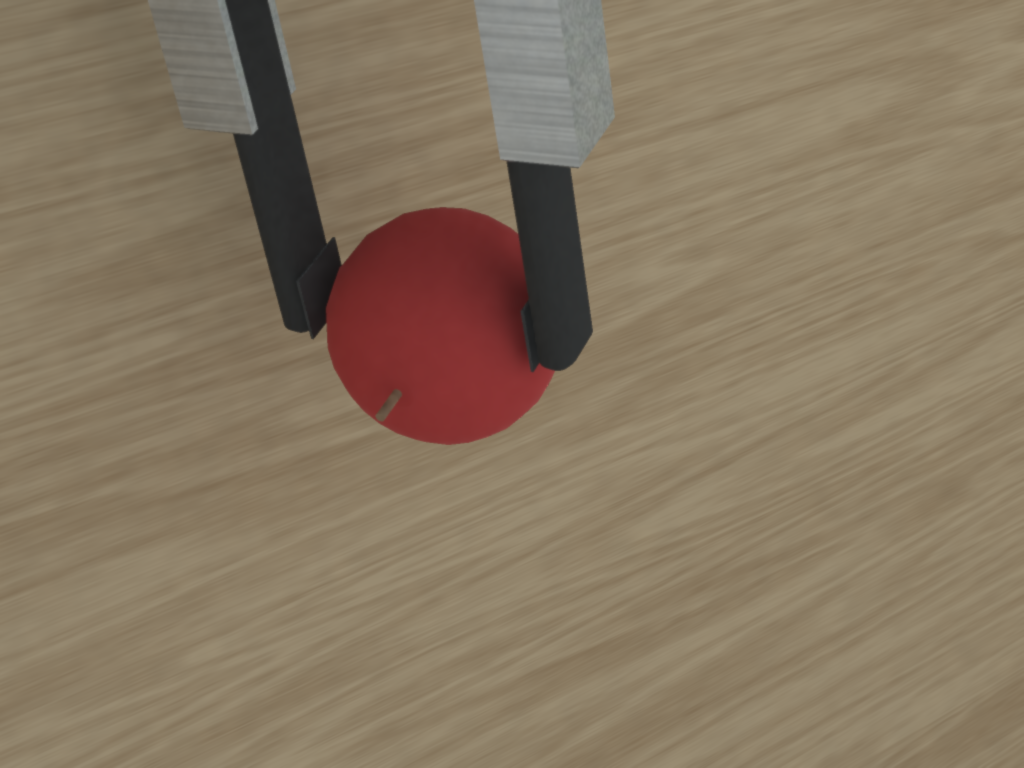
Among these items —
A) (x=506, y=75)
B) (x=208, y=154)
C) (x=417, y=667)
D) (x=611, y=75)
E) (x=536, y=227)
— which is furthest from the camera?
(x=417, y=667)

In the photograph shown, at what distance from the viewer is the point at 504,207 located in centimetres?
56.1

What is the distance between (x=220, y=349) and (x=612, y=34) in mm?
160

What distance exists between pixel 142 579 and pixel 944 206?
1.168 ft

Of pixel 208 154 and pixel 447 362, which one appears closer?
pixel 447 362

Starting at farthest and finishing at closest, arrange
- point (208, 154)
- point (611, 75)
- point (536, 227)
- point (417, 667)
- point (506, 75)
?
point (417, 667), point (611, 75), point (208, 154), point (536, 227), point (506, 75)

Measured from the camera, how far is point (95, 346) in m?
0.488

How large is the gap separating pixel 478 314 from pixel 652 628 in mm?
283

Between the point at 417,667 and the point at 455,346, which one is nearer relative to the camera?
the point at 455,346

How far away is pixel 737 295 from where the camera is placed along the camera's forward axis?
0.649 meters

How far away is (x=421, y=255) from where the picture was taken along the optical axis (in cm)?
44.9

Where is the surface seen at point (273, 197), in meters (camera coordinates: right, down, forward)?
(-0.061, -0.047, 0.452)

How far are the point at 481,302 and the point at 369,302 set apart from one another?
0.095 ft

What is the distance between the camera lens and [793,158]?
2.092ft

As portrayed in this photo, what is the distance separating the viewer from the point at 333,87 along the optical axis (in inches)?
19.79

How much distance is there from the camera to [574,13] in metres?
0.388

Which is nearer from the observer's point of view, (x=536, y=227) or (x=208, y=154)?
(x=536, y=227)

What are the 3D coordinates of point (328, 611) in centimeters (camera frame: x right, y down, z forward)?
(-6.0, 7.5, 58.3)

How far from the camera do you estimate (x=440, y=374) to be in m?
0.448

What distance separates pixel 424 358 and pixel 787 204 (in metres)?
0.241

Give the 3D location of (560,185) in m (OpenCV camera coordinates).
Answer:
(0.012, -0.047, 0.424)

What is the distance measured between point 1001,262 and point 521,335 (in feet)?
1.181

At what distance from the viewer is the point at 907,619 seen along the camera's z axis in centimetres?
81.4
